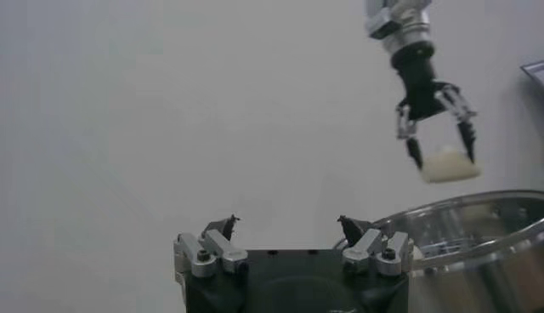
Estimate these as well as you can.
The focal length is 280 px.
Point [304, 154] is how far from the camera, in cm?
Maybe 70.2 centimetres.
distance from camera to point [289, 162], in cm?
Point [289, 162] sits about 69.3 centimetres away.
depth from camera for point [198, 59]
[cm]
69.0 centimetres, roughly.
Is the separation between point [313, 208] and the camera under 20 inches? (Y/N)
N.
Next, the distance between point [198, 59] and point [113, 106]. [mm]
roughly 228 millimetres
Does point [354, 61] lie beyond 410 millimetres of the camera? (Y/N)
Y.
